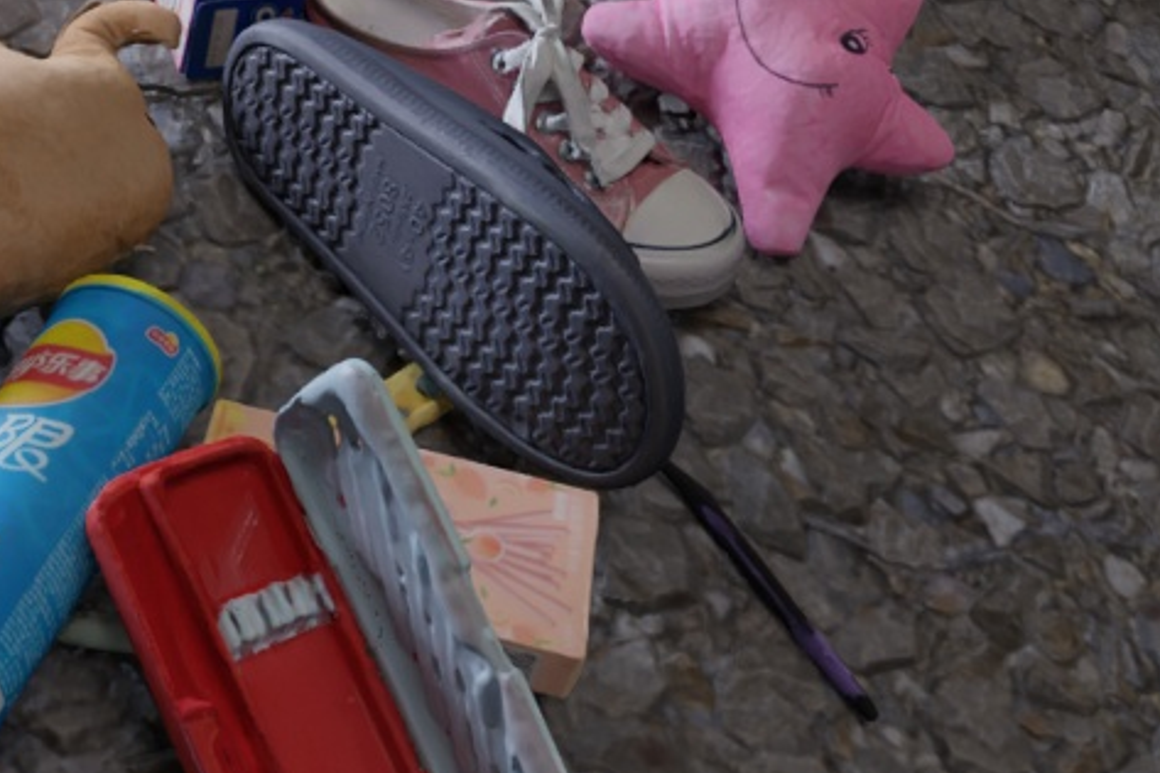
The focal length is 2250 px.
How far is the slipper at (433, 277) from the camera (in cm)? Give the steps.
Edges: (255, 25), (670, 460)
Physical size across the view ≈ 25.0 cm
Apparent size = √((670 - 255)² + (460 - 25)²) = 601 px
Distance = focal length · physical size / apparent size = 2250 · 25.0 / 601 = 93.6 cm
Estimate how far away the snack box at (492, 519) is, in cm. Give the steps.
Edges: (218, 399), (580, 677)
Physical size across the view ≈ 17.3 cm
Apparent size = √((580 - 218)² + (677 - 399)²) = 456 px
Distance = focal length · physical size / apparent size = 2250 · 17.3 / 456 = 85.4 cm
